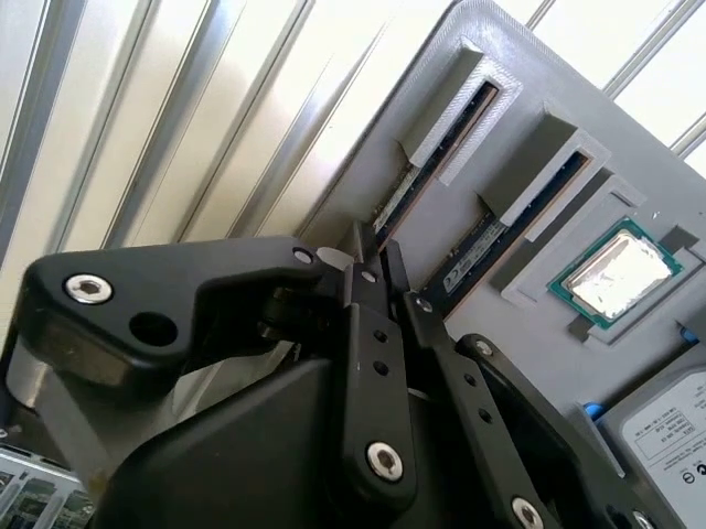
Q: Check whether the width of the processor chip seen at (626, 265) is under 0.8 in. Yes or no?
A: no
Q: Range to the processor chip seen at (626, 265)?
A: roughly 16 cm
